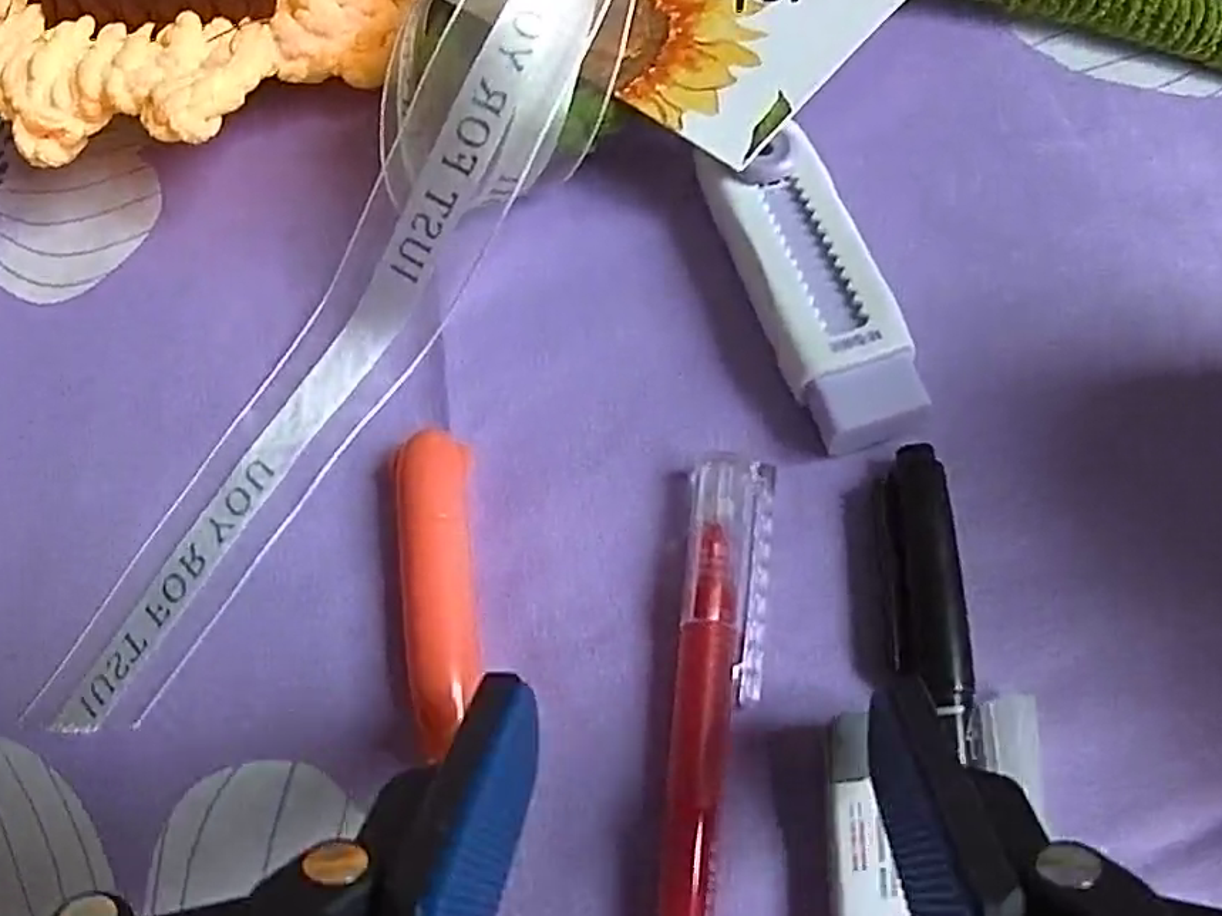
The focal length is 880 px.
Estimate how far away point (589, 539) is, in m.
0.158
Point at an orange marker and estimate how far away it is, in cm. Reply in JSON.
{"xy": [430, 593], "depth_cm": 14.6}
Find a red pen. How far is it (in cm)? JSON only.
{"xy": [690, 829], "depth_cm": 13.4}
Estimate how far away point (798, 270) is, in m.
0.162
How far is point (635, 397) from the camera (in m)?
0.168
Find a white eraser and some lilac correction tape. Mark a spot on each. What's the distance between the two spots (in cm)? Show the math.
White eraser: pixel (875, 915), depth ~ 12.3 cm
Lilac correction tape: pixel (825, 300), depth ~ 16.0 cm
Difference in the image plane ~ 10.1 cm
Depth difference = 16.0 - 12.3 = 3.7 cm
Total distance = sqrt(difference in the image plane**2 + depth difference**2) = sqrt(10.1**2 + 3.7**2) = 10.8 cm
